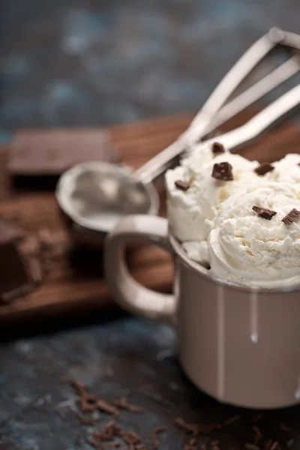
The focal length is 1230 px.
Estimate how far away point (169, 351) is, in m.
0.653
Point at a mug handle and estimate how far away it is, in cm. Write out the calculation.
Position in the image: (121, 271)
Edge pixels: (130, 215), (143, 315)
Size in the image = sqrt((143 - 130)^2 + (315 - 215)^2) = 101 px
Physical size: about 5.1 cm
Depth = focal length * physical size / size in the image = 1230 * 5.1 / 101 = 62.1 cm
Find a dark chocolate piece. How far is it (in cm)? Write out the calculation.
Position in the image: (57, 151)
Edge pixels: (8, 156), (110, 145)
Size in the image = sqrt((110 - 8)^2 + (156 - 145)^2) = 103 px
Physical size: about 6.3 cm
Depth = focal length * physical size / size in the image = 1230 * 6.3 / 103 = 75.2 cm
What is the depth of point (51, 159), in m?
0.752
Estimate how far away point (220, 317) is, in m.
0.578
